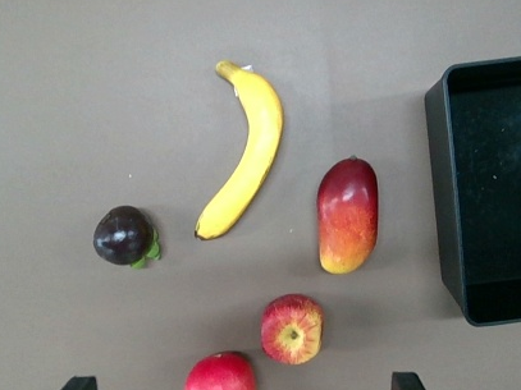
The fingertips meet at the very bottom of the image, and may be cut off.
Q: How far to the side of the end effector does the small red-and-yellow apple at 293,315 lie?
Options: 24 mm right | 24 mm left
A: 24 mm right
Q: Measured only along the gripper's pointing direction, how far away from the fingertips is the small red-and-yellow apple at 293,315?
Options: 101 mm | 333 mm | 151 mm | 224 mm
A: 333 mm
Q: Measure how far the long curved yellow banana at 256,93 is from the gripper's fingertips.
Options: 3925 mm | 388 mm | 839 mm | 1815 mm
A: 388 mm
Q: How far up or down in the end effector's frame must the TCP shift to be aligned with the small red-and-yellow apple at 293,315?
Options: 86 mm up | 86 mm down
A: 86 mm down
